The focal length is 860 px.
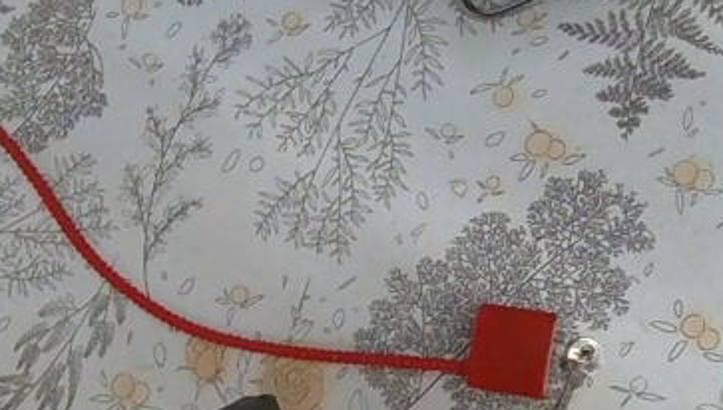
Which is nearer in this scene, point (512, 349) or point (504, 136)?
point (512, 349)

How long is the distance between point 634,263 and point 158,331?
201mm

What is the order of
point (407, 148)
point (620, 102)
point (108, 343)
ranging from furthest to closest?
1. point (108, 343)
2. point (407, 148)
3. point (620, 102)

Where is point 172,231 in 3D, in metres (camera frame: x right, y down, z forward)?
(-0.077, 0.013, 0.386)

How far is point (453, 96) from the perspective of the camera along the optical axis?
0.359m

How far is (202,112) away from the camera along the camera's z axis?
15.35 inches

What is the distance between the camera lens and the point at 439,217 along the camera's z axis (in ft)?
1.158

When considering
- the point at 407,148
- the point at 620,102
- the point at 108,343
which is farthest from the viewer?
the point at 108,343

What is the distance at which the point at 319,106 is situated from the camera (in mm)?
375

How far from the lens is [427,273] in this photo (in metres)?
0.351

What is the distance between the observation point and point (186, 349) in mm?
376

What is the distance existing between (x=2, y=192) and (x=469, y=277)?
20.9cm

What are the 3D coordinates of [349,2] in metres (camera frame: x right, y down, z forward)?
(-0.003, -0.084, 0.378)

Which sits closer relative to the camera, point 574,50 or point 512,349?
point 512,349

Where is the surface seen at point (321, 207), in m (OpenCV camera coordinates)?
(-0.015, 0.002, 0.368)

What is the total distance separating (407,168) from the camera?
1.181ft

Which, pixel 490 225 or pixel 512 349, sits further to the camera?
pixel 490 225

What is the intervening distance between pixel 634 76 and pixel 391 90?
100 mm

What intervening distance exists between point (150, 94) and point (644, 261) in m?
0.222

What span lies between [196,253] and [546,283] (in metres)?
0.149

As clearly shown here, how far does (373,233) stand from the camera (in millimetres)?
360

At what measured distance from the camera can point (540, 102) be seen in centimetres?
34.8

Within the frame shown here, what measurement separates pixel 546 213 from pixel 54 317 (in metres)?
0.215
